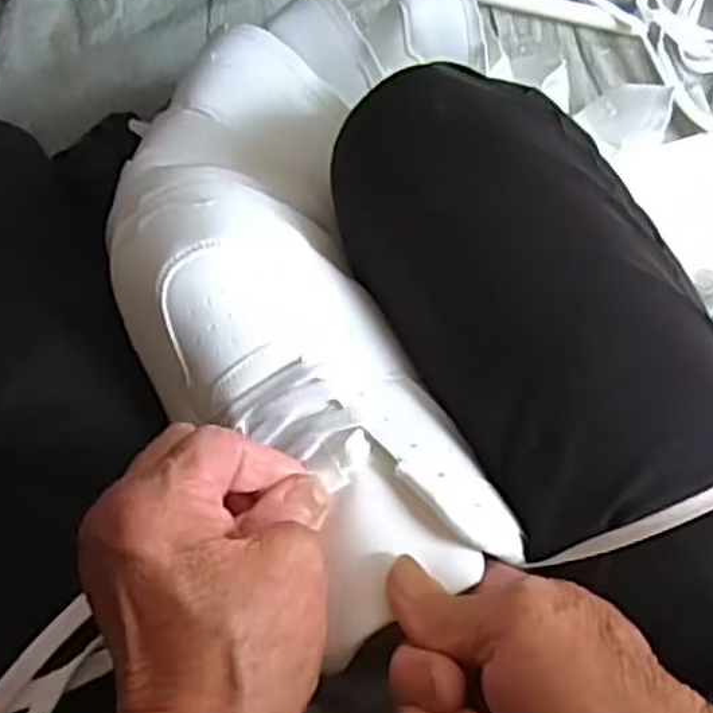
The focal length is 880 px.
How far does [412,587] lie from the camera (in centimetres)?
30.1

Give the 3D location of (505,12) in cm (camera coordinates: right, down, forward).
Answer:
(13.4, -31.0, 78.0)

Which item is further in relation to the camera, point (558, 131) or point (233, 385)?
point (558, 131)

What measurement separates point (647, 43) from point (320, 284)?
520 millimetres

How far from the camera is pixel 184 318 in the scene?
1.211 ft

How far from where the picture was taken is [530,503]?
0.335 meters

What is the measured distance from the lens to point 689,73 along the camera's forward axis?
756 millimetres

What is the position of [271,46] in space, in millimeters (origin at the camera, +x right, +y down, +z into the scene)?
(-53, -194, 548)

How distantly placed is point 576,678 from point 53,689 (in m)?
0.199

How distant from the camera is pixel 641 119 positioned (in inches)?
24.42

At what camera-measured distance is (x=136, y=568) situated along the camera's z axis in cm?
26.3

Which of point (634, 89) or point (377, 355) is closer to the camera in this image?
point (377, 355)

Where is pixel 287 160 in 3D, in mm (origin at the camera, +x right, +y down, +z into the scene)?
(-40, -113, 505)

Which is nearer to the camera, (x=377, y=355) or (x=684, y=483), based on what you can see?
(x=684, y=483)

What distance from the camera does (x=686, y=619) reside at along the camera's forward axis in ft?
1.009

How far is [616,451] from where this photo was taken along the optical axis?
326 mm

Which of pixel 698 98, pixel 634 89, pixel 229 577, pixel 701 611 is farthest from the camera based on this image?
pixel 698 98

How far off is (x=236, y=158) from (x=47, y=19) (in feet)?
1.392

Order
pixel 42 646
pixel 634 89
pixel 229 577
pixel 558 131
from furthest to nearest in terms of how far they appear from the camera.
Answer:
pixel 634 89 > pixel 558 131 > pixel 42 646 > pixel 229 577

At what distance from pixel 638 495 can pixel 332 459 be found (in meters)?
0.113

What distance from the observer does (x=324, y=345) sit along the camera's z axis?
36.3 cm

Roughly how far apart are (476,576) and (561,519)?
3.7 cm

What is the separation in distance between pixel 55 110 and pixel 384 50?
1.209 ft
